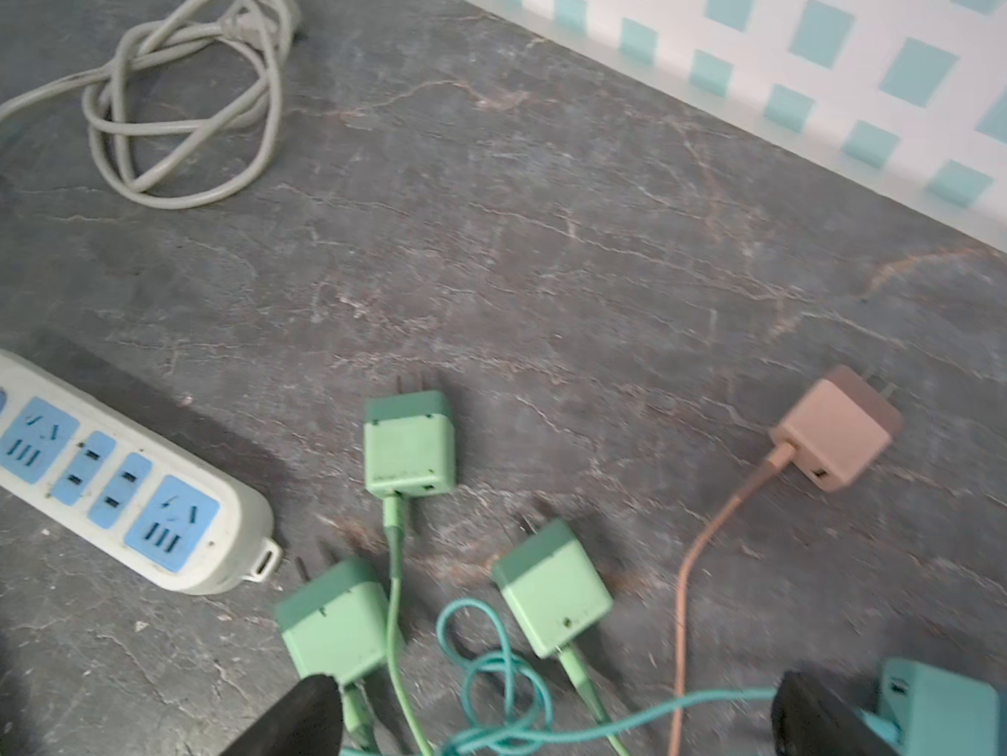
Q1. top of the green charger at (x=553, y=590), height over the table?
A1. 2.8 centimetres

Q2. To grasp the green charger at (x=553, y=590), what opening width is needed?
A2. 4.0 centimetres

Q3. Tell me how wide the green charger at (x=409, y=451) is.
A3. 4.4 centimetres

